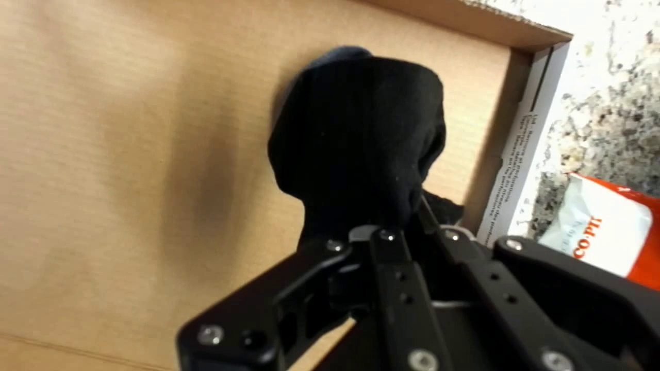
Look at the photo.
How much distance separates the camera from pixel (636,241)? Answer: Estimated at 26.3 cm.
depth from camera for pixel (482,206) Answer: Depth: 30.0 cm.
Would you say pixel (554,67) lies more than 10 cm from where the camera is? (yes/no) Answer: yes
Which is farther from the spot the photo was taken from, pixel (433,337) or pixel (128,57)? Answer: Pixel (128,57) is deeper.
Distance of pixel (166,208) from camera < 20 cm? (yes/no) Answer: no
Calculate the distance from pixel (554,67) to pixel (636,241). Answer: About 13.4 cm.
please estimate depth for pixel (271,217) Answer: About 29.2 cm.
